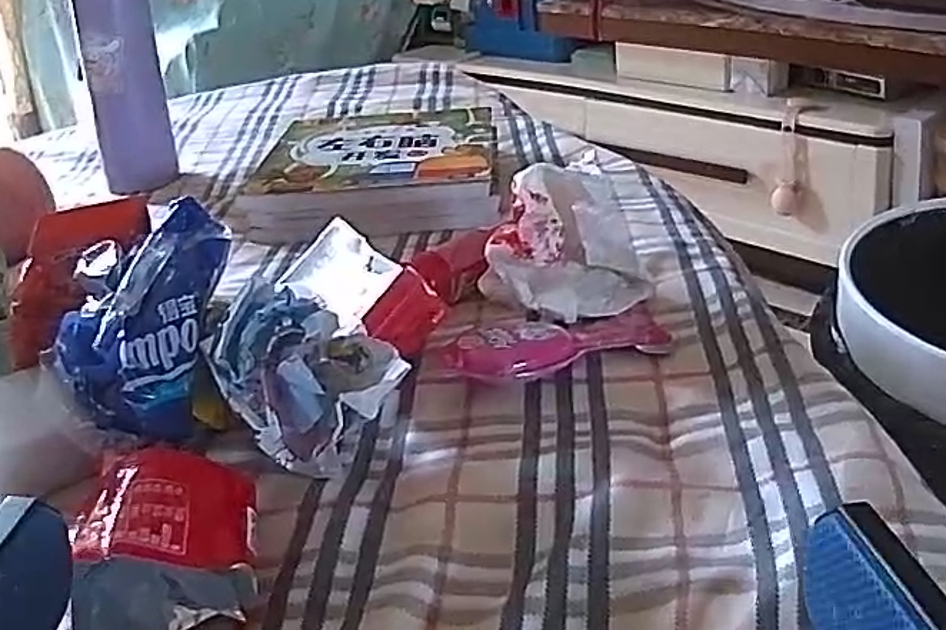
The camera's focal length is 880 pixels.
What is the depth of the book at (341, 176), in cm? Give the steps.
True size ~ 15.9 cm
Opposite edges: (247, 182), (494, 167)
Size in the image = sqrt((494 - 247)**2 + (182 - 167)**2) = 247 px
Distance = focal length * true size / size in the image = 880 * 15.9 / 247 = 56.6 cm
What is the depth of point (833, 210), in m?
1.268
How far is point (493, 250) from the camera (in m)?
0.387
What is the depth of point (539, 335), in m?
0.362
